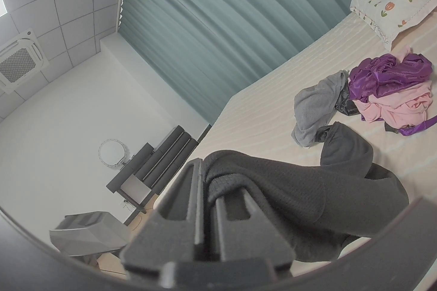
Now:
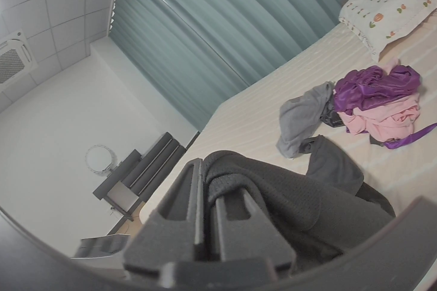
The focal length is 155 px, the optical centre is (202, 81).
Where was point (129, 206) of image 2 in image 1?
[142, 199]
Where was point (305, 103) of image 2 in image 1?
[320, 91]
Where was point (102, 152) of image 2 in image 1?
[115, 146]
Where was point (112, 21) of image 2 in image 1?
[121, 16]
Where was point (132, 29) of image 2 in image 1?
[141, 24]
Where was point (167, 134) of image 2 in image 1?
[178, 127]
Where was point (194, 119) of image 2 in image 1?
[205, 112]
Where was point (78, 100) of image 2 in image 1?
[90, 96]
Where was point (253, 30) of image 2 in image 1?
[263, 21]
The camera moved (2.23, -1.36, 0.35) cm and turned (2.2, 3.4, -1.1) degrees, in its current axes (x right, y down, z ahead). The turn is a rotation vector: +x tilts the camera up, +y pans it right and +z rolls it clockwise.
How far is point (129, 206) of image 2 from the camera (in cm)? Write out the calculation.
Match in image 1: (142, 199)
Lens distortion: too large to triangulate
Estimated depth ≈ 207.5 cm
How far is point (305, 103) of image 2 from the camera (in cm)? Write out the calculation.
Match in image 1: (320, 91)
Lens distortion: too large to triangulate
Estimated depth ≈ 48.7 cm
